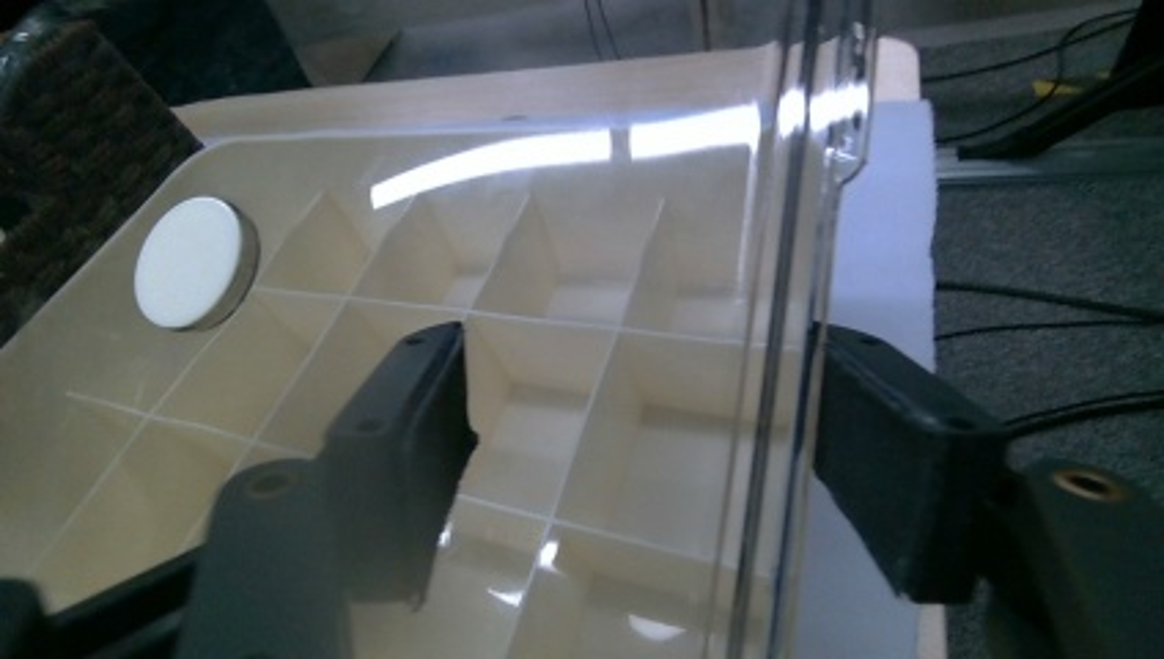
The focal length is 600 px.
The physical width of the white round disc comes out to 51 millimeters.
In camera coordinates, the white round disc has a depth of 261 millimeters.
